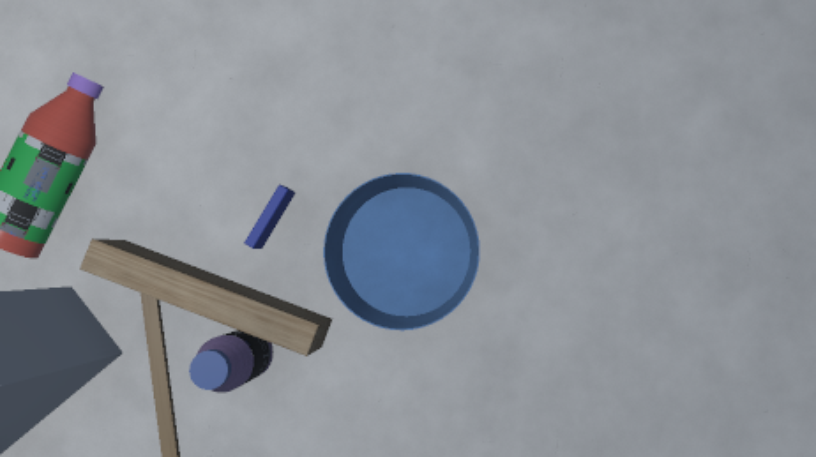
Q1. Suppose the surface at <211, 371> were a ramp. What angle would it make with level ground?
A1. 0°.

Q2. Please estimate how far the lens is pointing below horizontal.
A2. 86°.

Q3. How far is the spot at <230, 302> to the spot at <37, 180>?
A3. 21.0 centimetres.

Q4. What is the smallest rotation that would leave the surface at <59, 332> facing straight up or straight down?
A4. 90°.

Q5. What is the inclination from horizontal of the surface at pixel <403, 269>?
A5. 0°.

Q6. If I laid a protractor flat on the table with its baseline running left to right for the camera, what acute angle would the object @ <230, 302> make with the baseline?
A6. 21°.

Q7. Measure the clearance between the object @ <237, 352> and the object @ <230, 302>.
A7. 0.6 centimetres.

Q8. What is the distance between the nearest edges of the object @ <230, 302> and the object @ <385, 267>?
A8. 2.4 centimetres.

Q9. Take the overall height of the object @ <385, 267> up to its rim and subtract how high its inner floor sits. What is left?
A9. 6.7 centimetres.

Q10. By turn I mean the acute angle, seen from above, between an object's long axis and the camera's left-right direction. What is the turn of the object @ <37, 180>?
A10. 65°.

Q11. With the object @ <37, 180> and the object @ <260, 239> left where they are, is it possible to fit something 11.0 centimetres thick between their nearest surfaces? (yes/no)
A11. Yes.

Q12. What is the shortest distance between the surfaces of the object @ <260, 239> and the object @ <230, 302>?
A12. 3.7 centimetres.

